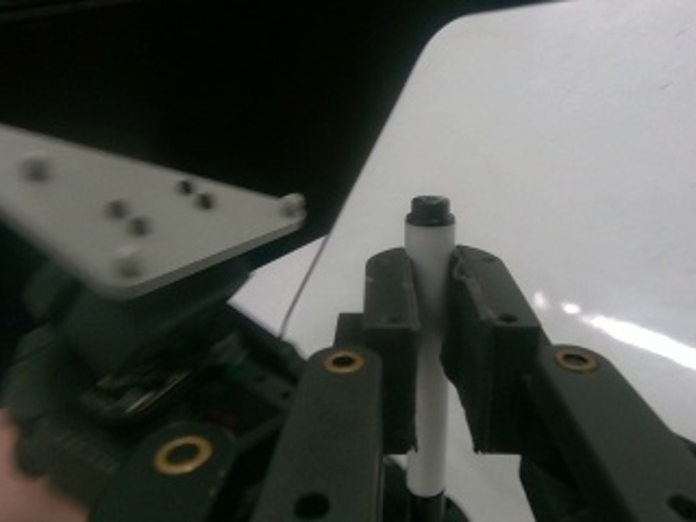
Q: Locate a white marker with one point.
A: 429,233
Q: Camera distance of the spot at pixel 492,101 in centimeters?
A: 30.0 cm
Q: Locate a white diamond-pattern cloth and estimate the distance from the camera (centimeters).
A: I can't spot any white diamond-pattern cloth.
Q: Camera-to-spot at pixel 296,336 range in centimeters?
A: 35.7 cm
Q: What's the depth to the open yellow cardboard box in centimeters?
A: I can't spot any open yellow cardboard box.
